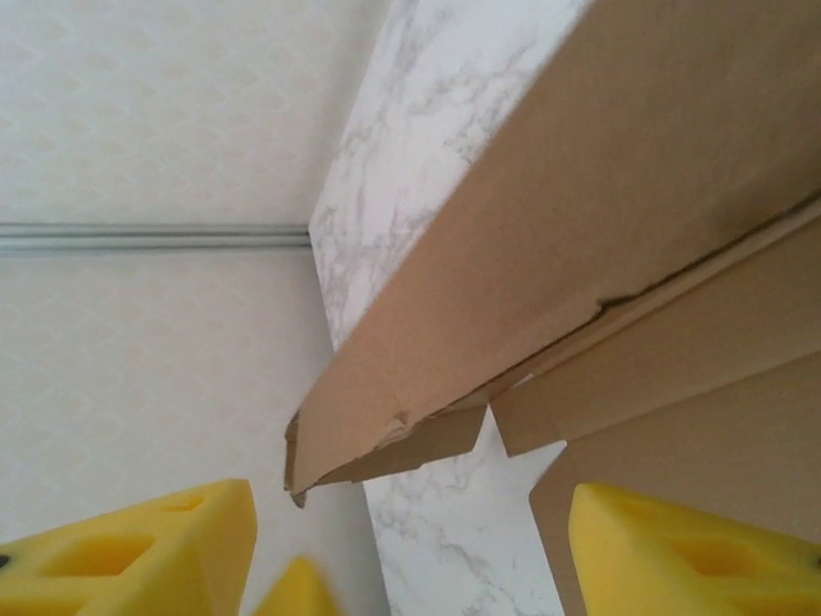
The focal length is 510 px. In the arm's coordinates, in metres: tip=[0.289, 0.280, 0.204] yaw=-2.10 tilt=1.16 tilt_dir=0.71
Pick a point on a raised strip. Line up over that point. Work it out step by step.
Raised strip: at (577, 231)
Going straight down, the gripper lands: right of the picture
Error right in the picture ≈ 0.015 m (measured parallel to the ground, though from here the point appears left of the landing spot)
Error up in the picture ≈ 0.050 m
Picture right, in the arm's axes = (cos(yaw), sin(yaw)) = (cos(-2.10), sin(-2.10)) = (-0.505, -0.863)
Picture up, in the arm's axes = (-sin(yaw), cos(yaw)) = (0.863, -0.505)
Move = error right · picture right + error up · picture up = 0.015 · (-0.505, -0.863) + 0.050 · (0.863, -0.505) = (0.036, -0.038) m
Target = tip + move = (0.289, 0.280) + (0.036, -0.038) = (0.325, 0.242) m
Distance to move = √(0.036² + (-0.038)²) = 0.052 m
Lined up before moving (within 0.02 m)? 0.052 ≥ 0.02, so no
